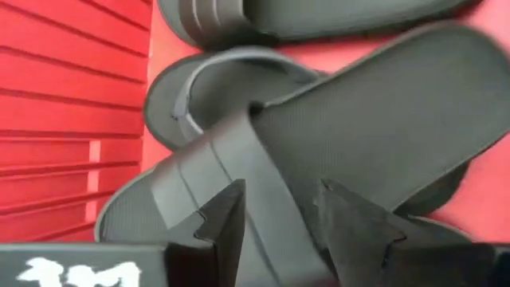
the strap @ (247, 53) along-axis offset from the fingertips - 10 centimetres
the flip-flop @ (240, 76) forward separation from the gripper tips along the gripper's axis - 12 centimetres
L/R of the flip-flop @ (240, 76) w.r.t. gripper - Left
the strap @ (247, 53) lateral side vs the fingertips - Left
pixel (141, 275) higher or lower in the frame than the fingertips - Lower
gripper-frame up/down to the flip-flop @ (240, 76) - Up by 3 centimetres
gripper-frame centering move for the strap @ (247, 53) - Left by 2 centimetres / up by 5 centimetres
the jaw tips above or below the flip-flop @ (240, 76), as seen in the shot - Below
